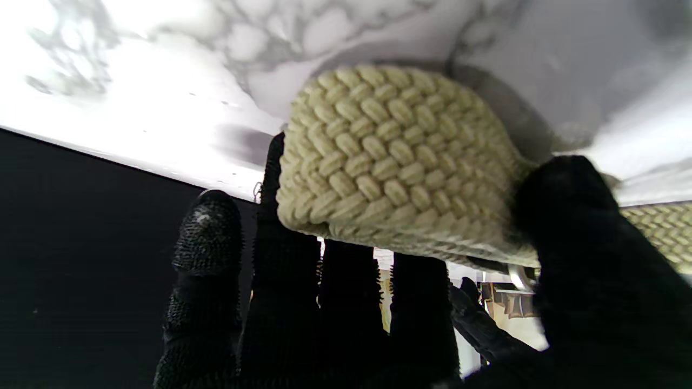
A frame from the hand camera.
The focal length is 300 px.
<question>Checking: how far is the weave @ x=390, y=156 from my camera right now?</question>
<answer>6.0 centimeters</answer>
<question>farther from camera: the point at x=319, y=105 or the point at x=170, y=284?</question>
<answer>the point at x=170, y=284</answer>
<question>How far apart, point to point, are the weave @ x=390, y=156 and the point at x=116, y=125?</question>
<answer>10.1 centimeters</answer>
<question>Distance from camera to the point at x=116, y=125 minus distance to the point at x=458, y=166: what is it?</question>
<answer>4.2 centimeters</answer>
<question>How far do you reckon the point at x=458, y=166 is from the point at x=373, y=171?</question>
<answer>1.8 centimeters</answer>
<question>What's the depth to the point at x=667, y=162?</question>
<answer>9.9 centimeters</answer>
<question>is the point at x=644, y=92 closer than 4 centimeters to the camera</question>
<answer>no</answer>
